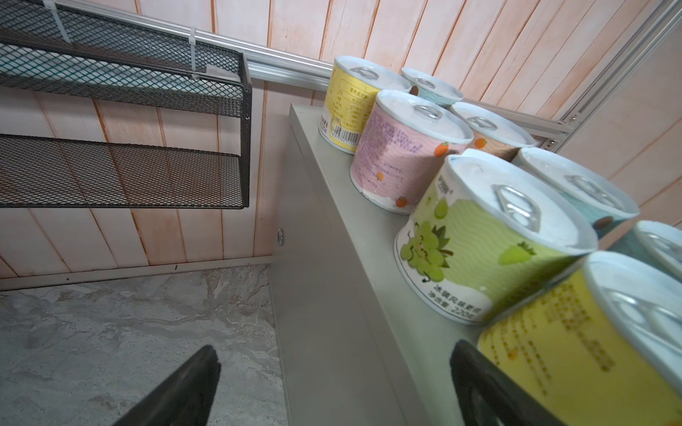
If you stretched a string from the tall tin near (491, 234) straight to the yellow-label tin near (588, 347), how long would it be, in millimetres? The distance is about 44 millimetres.
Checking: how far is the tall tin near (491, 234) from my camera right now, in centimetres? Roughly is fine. The tall tin near (491, 234) sits about 10 centimetres away.
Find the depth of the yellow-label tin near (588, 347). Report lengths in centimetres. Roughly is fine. I'd estimate 8 centimetres.
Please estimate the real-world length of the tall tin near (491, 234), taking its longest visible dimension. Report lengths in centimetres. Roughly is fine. That's around 9 centimetres.
